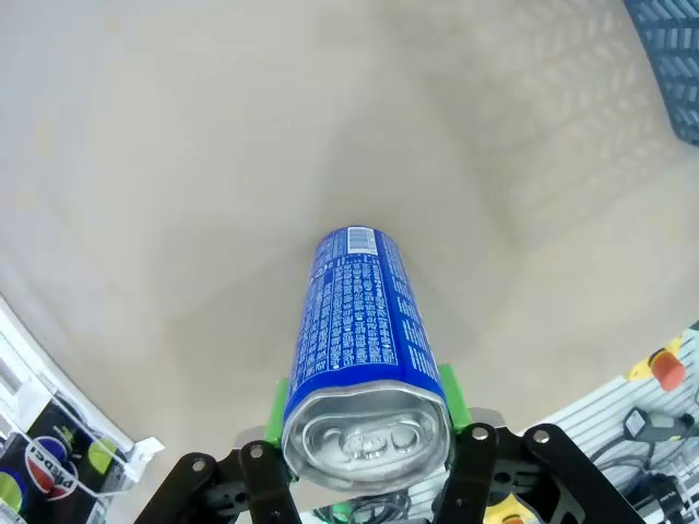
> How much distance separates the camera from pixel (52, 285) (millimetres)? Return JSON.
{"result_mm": 248}
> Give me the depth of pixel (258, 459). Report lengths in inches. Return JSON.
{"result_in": 4}
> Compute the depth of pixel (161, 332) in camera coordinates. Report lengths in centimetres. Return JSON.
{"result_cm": 26}
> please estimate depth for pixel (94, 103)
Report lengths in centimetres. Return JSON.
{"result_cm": 19}
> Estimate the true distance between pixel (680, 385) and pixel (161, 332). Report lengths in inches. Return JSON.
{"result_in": 28}
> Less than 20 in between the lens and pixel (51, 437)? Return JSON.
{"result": true}
